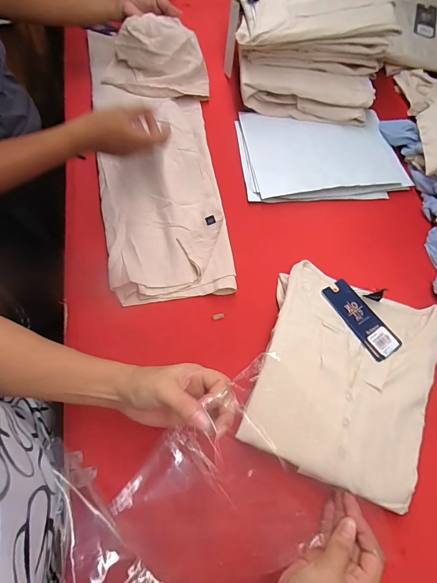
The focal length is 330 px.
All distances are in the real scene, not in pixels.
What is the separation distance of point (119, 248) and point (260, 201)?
0.249 m

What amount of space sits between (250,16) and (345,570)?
2.596 ft

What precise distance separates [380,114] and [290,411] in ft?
2.099

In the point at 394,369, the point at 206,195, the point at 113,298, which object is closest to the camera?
the point at 394,369

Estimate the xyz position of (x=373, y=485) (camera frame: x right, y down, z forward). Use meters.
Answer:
(0.170, 0.212, 0.362)

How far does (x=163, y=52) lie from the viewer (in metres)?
0.616

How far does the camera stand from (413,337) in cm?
45.3

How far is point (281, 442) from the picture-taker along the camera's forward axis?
1.203 feet

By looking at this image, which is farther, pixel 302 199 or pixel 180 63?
pixel 180 63

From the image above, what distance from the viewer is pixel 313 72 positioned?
63.1 cm

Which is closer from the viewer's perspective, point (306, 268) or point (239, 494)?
point (239, 494)

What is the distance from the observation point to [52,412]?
0.542 m

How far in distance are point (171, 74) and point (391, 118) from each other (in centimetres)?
45.9

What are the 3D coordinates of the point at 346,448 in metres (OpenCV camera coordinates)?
(0.143, 0.175, 0.369)

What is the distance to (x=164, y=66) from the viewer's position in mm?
634

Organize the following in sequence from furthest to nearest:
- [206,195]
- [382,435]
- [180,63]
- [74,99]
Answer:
[74,99], [180,63], [206,195], [382,435]

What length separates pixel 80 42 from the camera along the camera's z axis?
706 millimetres

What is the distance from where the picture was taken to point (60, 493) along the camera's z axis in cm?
36.7

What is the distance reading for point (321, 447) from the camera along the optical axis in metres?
0.368

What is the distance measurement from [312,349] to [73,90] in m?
0.847

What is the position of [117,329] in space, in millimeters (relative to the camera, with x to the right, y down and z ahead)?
(-144, 54, 472)

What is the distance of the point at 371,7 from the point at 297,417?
0.703 meters
